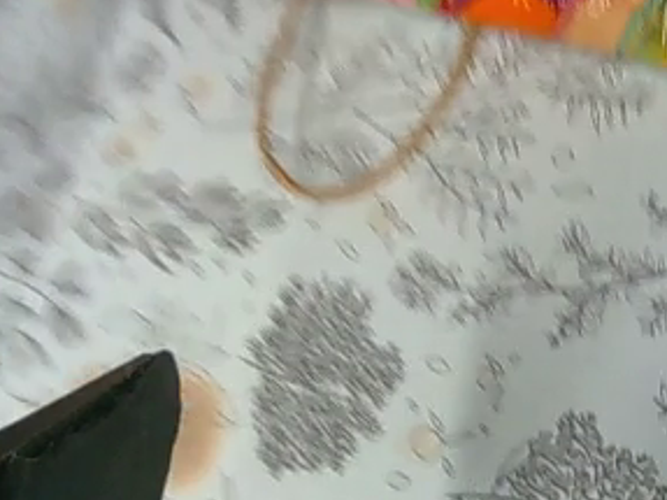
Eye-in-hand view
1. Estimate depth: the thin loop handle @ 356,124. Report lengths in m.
0.305 m
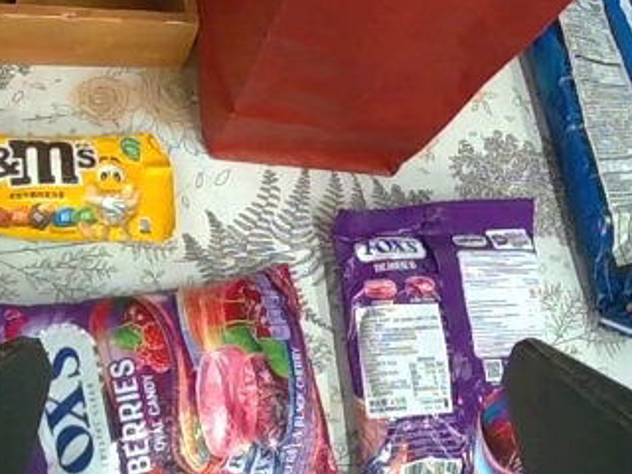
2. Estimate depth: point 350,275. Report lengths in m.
0.417 m
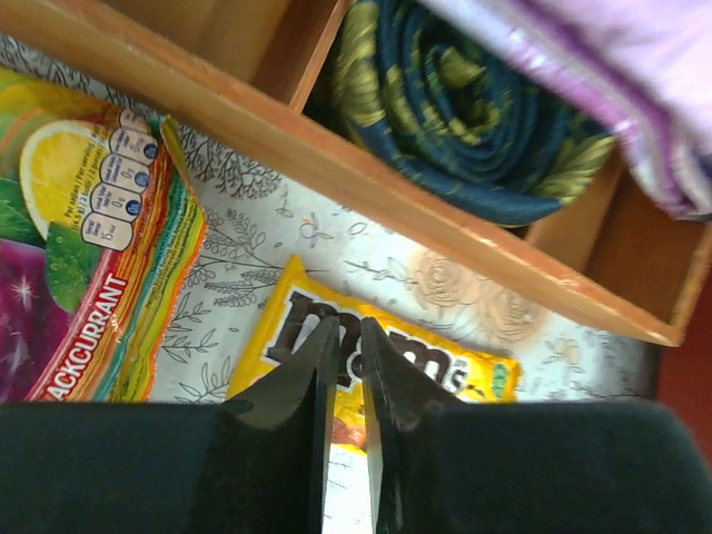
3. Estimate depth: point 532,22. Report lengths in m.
0.104 m
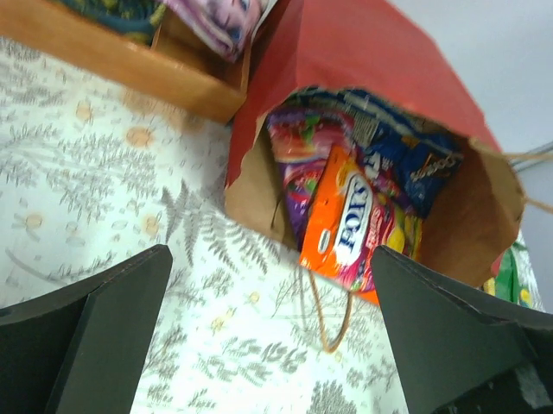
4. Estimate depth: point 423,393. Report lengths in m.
0.100 m
